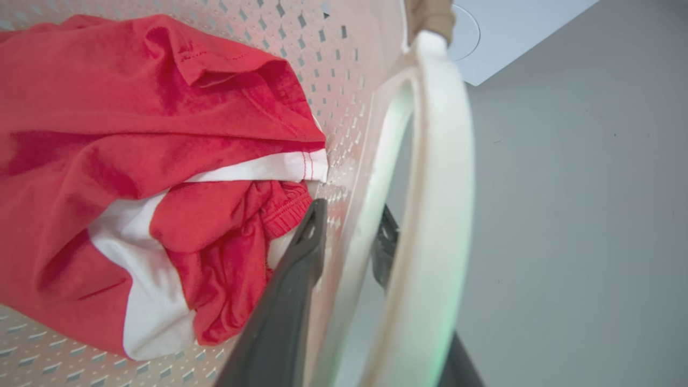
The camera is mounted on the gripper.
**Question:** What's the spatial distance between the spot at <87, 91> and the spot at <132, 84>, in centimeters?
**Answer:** I'd say 2.3 centimeters.

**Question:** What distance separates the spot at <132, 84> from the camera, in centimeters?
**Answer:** The depth is 15.7 centimeters.

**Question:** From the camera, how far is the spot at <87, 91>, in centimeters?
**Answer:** Close to 14.8 centimeters.

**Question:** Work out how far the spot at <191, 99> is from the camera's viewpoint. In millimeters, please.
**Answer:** 173 millimeters or so.

